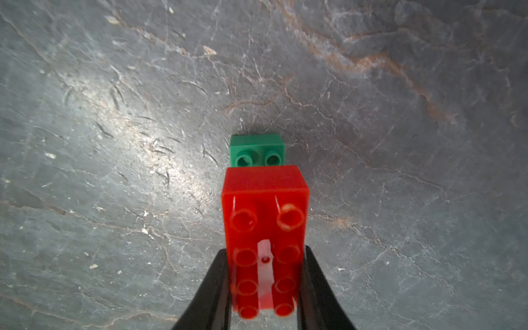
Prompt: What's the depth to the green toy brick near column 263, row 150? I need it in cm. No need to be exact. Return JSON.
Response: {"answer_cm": 11}

